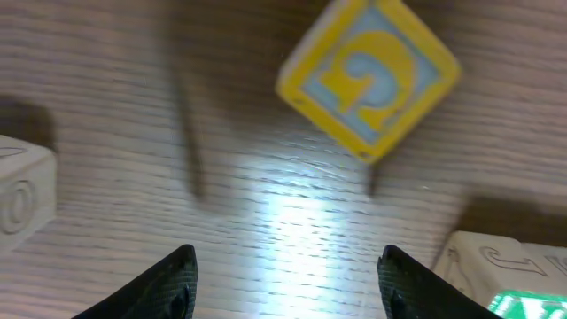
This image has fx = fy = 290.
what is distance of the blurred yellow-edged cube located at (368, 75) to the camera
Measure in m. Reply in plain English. Roughly 0.062 metres.
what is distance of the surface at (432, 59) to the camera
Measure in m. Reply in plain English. Roughly 0.061 metres.
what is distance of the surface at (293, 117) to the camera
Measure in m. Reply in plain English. Roughly 0.097 metres.
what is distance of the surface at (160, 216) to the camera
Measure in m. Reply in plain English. Roughly 0.114 metres.
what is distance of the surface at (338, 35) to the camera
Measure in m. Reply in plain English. Roughly 0.059 metres.
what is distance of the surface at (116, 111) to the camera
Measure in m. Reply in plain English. Roughly 0.097 metres.
